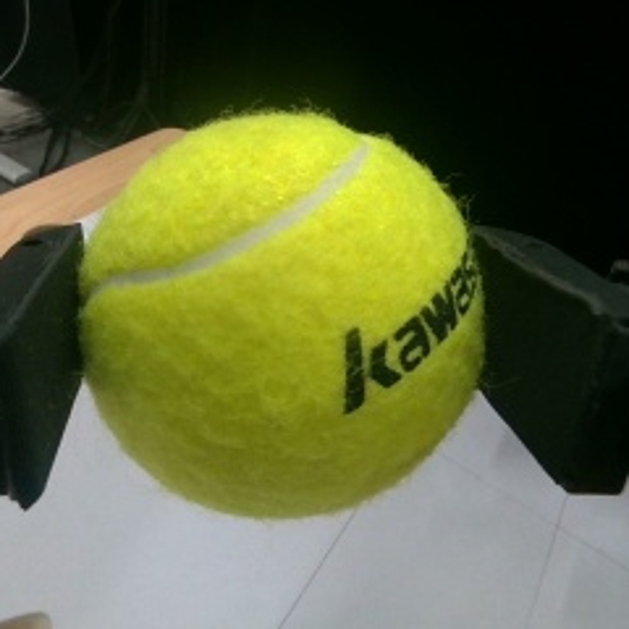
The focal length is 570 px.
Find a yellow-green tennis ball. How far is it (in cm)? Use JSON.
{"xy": [281, 284], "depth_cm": 6.2}
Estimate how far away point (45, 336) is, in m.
0.080
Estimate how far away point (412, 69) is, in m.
1.088
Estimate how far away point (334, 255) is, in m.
0.063
